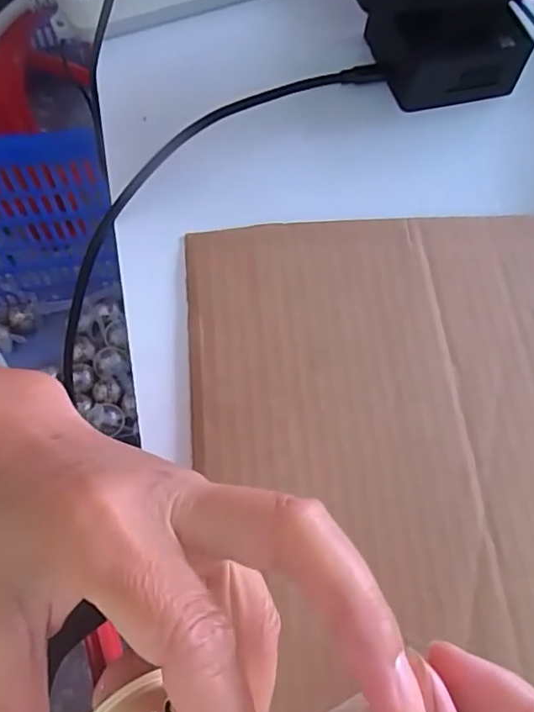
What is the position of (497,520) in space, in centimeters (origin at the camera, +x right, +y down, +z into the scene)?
(9.7, 7.0, 22.7)

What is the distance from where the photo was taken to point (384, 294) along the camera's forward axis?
26.9 centimetres

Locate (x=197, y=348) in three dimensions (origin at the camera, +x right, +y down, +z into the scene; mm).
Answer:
(-32, -2, 267)

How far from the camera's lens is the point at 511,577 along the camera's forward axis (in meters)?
0.216

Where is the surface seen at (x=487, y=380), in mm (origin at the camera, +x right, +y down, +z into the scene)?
(103, 12, 256)

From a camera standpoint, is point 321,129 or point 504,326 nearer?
point 504,326

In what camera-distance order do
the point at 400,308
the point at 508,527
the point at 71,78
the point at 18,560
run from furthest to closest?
the point at 71,78
the point at 400,308
the point at 508,527
the point at 18,560

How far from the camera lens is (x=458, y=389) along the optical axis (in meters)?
0.254

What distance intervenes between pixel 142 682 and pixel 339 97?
0.315m

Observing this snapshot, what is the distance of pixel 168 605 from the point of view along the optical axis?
0.129 metres

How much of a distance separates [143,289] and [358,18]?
8.94 inches

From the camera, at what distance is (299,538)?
0.135 m

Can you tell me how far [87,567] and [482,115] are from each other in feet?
1.128

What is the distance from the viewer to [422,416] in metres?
0.246

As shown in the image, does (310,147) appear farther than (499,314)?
Yes

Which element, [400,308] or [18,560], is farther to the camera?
[400,308]

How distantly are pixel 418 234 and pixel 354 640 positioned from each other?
218 mm

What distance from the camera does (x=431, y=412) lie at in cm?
24.7

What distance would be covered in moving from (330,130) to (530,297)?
0.510 feet

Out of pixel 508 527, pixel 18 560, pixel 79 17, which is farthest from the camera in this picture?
pixel 79 17

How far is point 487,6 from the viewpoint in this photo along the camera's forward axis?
0.320 metres

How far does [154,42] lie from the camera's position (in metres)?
0.358
